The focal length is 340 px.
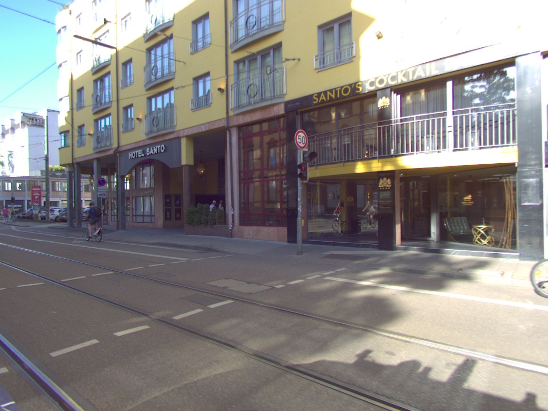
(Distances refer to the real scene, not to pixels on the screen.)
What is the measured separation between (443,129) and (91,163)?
25.6m

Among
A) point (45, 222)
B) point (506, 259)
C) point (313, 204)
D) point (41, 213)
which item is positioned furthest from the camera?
point (41, 213)

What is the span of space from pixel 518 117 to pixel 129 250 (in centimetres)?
1250

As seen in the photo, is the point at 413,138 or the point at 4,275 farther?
the point at 413,138

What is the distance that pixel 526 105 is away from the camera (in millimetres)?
8645

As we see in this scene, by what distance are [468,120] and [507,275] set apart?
4.63 metres

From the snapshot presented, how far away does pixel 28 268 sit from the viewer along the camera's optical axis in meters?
8.44

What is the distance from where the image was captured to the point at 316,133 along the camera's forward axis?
1277cm

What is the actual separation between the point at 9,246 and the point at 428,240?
16.9m

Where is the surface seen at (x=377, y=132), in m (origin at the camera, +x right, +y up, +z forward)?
(3.04, 2.10, 10.31)

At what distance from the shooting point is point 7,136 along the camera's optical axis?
62.7m

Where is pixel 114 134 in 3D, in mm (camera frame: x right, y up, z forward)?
(-10396, 4509, 21569)

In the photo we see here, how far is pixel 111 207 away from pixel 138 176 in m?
5.00

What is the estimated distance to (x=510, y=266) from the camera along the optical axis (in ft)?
26.2

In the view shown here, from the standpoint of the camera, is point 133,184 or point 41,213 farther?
point 41,213

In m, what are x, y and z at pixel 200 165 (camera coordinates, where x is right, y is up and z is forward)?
(-4.89, 2.60, 22.32)

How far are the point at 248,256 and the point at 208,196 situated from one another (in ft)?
63.3

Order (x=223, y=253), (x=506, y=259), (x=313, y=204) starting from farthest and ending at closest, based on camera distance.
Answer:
(x=313, y=204) → (x=223, y=253) → (x=506, y=259)

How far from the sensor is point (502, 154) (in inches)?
353

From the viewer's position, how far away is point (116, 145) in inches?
841

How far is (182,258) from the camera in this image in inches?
400

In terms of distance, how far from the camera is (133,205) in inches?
1014

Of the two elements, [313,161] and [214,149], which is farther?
[214,149]
